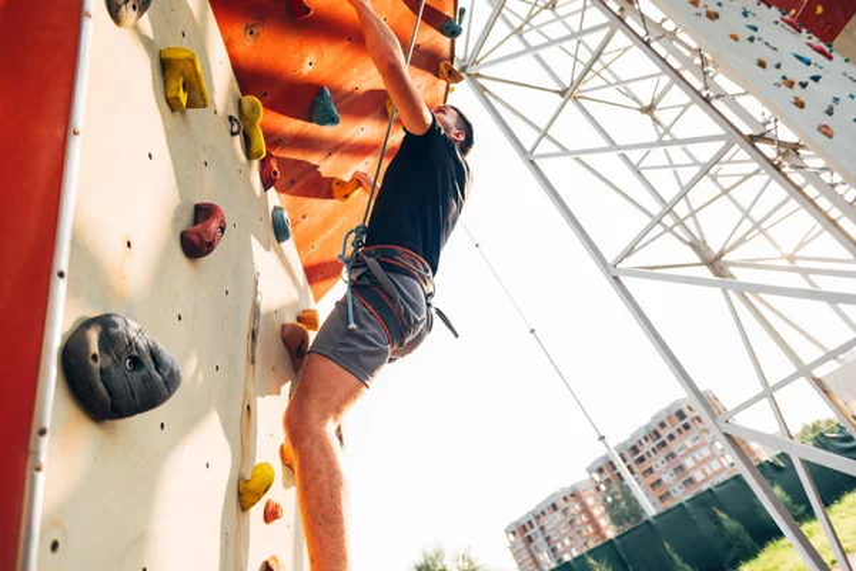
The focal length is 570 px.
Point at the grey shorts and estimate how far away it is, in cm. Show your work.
Location: (374, 329)
Edges: (327, 357), (424, 296)
Size in pixels = sqrt((424 - 327)^2 + (357 - 296)^2) = 115 px
Actual size: about 44.2 cm
Distance = focal length * actual size / size in pixels = 570 * 44.2 / 115 = 219.1 cm
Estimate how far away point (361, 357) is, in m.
2.114
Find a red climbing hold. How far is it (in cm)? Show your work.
Location: (204, 230)
Edges: (190, 257), (216, 204)
Size in pixels = sqrt((216 - 190)^2 + (257 - 204)^2) = 59 px
Actual size: about 17.1 cm
Distance = focal length * actual size / size in pixels = 570 * 17.1 / 59 = 165.2 cm
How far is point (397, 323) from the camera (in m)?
2.267
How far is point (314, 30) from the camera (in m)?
2.487
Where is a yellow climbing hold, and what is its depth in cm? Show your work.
Location: (183, 79)
Edges: (173, 47), (193, 107)
Size in pixels = sqrt((193 - 173)^2 + (107 - 47)^2) = 63 px
Actual size: about 18.0 cm
Distance = focal length * actual size / size in pixels = 570 * 18.0 / 63 = 162.9 cm
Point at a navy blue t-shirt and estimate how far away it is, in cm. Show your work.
Location: (421, 194)
Edges: (404, 247), (442, 130)
Size in pixels = sqrt((442 - 404)^2 + (247 - 130)^2) = 123 px
Actual size: about 55.6 cm
Distance = focal length * actual size / size in pixels = 570 * 55.6 / 123 = 257.7 cm
